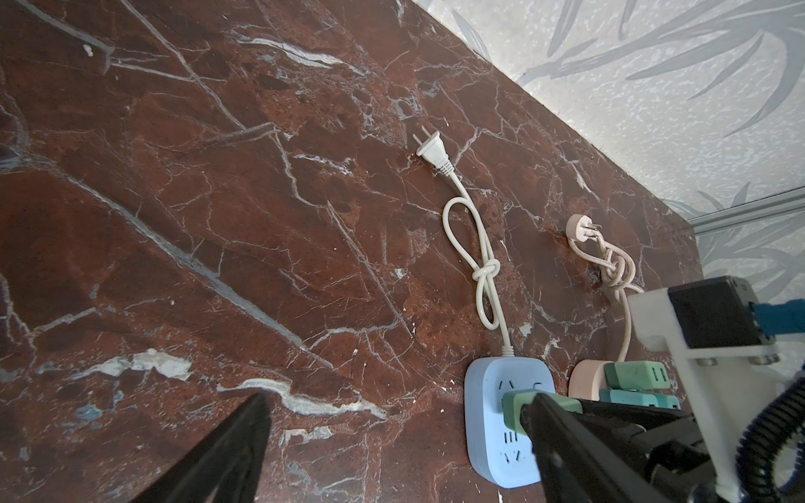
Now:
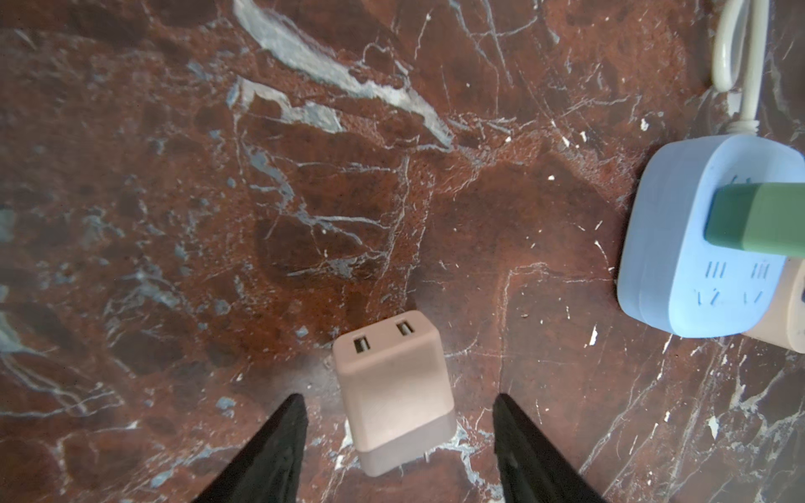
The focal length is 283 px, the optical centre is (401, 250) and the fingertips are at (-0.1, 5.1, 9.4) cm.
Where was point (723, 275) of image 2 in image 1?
[517, 439]
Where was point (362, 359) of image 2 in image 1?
out of view
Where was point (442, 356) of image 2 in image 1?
out of view
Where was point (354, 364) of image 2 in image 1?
out of view
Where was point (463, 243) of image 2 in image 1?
[403, 469]
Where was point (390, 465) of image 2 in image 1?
out of view
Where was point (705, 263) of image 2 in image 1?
[502, 434]
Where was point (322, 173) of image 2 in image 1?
[324, 461]
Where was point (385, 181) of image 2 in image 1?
[355, 451]
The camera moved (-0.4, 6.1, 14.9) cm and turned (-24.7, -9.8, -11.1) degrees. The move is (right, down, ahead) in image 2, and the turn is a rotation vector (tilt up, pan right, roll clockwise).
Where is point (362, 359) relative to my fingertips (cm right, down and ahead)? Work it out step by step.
Same point in image 1: out of view, so can't triangulate
Depth ≈ 9.9 cm
Right of the camera ≈ -1.4 cm
Down from the camera ≈ 3.6 cm
From the fingertips = (right, down, depth) − fingertips = (-1.4, 3.6, 9.9) − (-0.1, 5.1, 9.4) = (-1.3, -1.5, 0.5) cm
Is that point where the fingertips would close? maybe
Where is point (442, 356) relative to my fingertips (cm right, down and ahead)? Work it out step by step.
Same point in image 1: out of view, so can't triangulate
Depth ≈ 10.8 cm
Right of the camera ≈ 1.6 cm
Down from the camera ≈ 3.8 cm
From the fingertips = (right, down, depth) − fingertips = (1.6, 3.8, 10.8) − (-0.1, 5.1, 9.4) = (1.7, -1.3, 1.4) cm
Is that point where the fingertips would close? no
